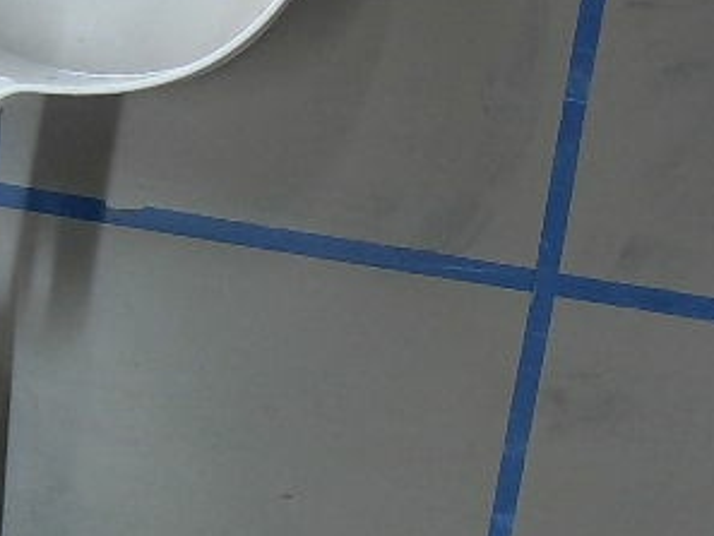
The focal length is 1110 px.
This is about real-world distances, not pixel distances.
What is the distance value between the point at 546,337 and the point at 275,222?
4.93 inches

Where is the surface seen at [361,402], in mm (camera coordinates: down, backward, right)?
(58, -476, 2)

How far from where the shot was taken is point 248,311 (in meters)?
0.475

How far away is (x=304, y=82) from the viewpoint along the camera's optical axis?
469mm

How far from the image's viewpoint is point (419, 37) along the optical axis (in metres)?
0.466

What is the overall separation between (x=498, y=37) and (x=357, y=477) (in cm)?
19.6

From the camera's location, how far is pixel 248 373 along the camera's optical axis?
0.477 metres

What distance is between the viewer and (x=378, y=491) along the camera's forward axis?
478 mm

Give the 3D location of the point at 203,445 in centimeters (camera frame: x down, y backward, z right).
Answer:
(7.7, -48.0, -6.7)

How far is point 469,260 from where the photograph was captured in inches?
18.52

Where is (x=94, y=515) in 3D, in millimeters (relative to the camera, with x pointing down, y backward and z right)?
(108, -483, -114)

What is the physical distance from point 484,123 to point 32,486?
25.0 cm

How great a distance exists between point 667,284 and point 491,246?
75 mm

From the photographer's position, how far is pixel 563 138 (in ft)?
1.528

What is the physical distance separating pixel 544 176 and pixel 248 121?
0.127 m

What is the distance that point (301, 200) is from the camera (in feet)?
1.548

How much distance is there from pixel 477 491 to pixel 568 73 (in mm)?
181

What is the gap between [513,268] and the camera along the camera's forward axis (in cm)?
47.0
